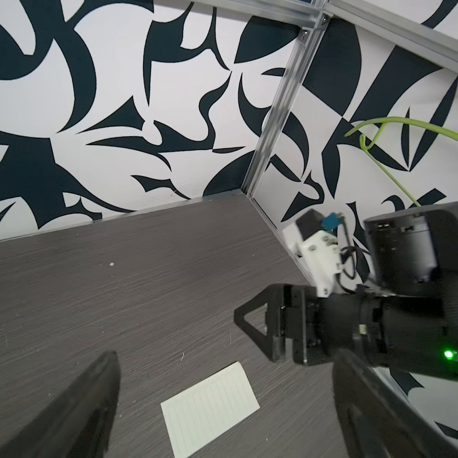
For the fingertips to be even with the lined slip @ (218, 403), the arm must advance 6.8 inches.
